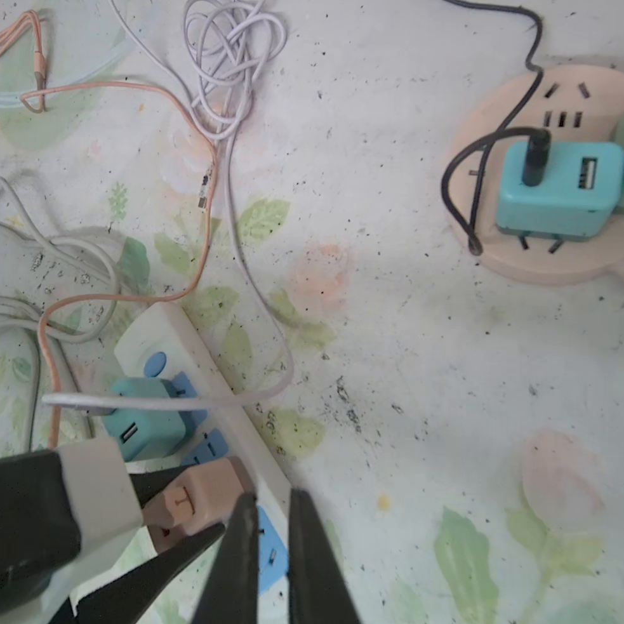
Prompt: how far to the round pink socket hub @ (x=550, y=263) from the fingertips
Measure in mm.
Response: 181 millimetres.

